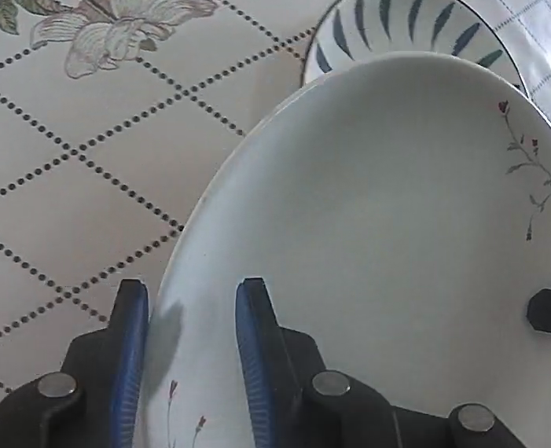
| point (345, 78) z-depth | 0.135 metres. |
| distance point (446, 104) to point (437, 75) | 0.014 metres. |
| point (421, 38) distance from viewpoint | 0.281 metres. |
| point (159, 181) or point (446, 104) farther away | Point (159, 181). |
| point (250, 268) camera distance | 0.138 metres. |
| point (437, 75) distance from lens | 0.154 metres. |
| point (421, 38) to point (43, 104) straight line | 0.228 metres. |
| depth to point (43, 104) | 0.204 metres. |
